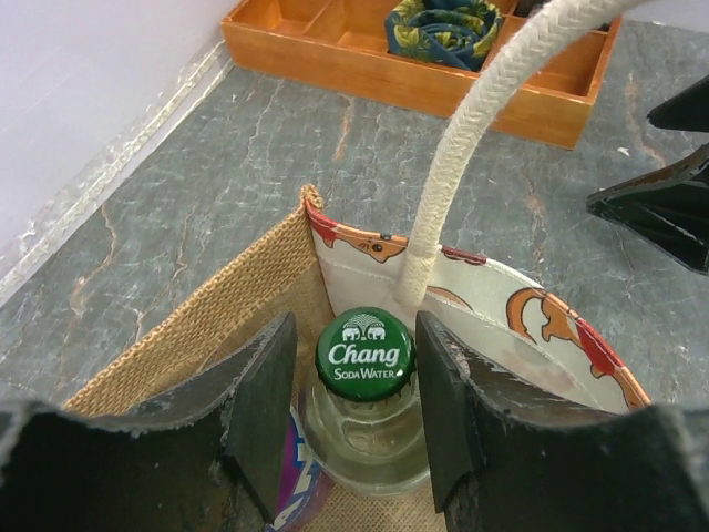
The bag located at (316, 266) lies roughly 44 mm from the fingertips.
